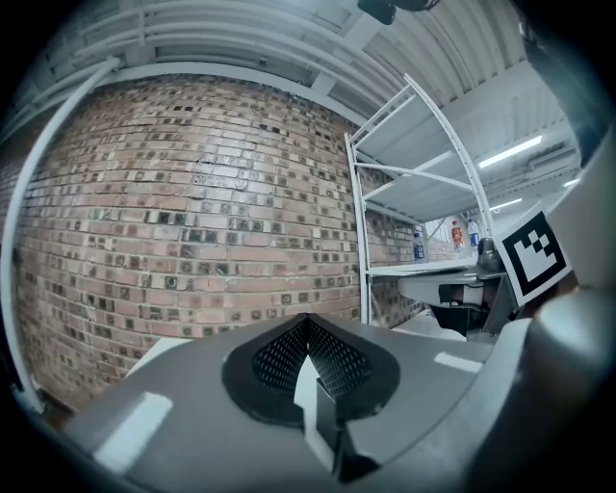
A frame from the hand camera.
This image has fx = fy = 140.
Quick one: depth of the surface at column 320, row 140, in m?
It's 0.878 m away.
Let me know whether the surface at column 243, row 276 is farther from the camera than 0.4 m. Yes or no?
Yes
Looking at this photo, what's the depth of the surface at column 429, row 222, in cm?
Around 147.3 cm.
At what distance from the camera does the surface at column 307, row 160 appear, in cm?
Roughly 78.3 cm.
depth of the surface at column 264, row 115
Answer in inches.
Around 27.7 in.
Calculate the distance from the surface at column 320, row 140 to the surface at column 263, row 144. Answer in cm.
~43.6 cm
